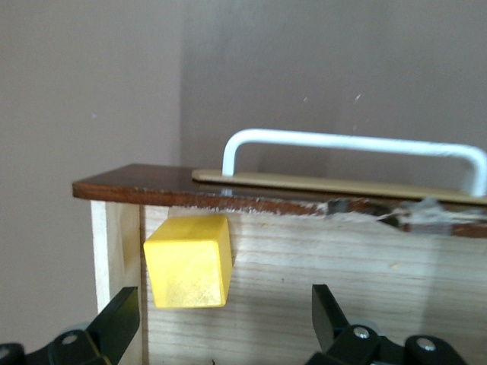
To set a cup down right next to the white U-shaped handle near (474, 186), which side of the image should it go on, right or left? right
Which direction, as seen by the camera, would carry the yellow block near (188, 252) toward the white U-shaped handle near (474, 186) rather than away from it: left or right? right
